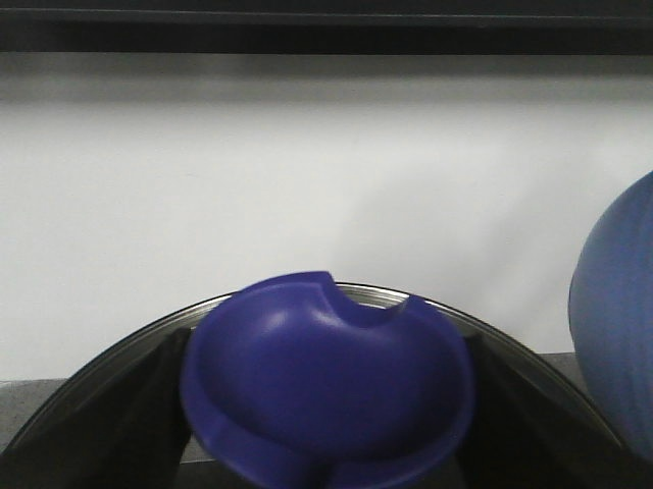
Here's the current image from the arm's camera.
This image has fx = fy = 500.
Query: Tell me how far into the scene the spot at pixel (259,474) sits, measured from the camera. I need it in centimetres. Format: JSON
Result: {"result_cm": 8.3}
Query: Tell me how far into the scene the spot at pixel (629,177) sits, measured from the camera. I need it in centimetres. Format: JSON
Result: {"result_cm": 43.2}
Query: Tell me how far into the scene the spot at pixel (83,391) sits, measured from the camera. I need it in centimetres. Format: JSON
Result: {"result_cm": 8.2}
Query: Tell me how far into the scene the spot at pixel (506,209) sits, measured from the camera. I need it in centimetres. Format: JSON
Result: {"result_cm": 43.6}
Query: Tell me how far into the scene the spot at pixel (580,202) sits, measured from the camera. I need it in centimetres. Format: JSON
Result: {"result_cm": 43.9}
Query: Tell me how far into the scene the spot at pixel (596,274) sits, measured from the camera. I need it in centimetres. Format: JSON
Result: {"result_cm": 20.2}
